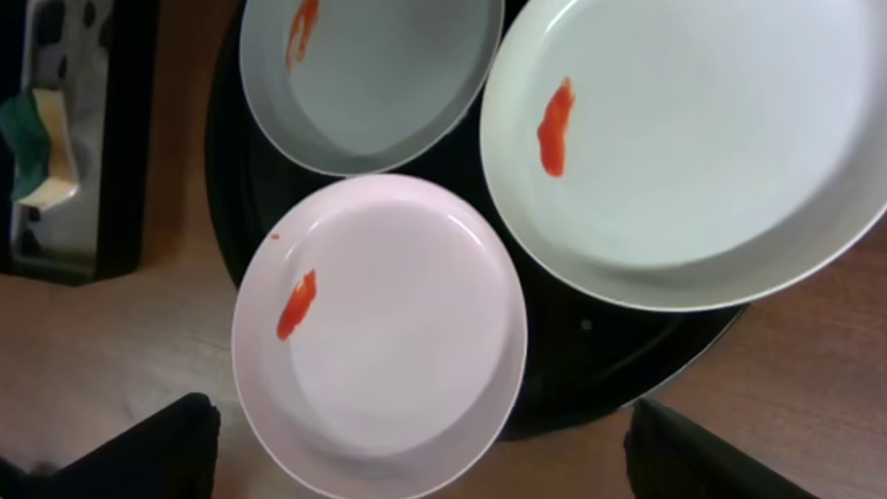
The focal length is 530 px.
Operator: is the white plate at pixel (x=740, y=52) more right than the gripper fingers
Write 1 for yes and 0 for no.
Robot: 1
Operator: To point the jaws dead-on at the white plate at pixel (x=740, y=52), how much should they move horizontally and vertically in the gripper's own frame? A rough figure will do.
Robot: Move the gripper 6 inches to the right and 2 inches up.
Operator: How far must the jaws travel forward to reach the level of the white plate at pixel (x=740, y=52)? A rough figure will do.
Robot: 8 inches or so.
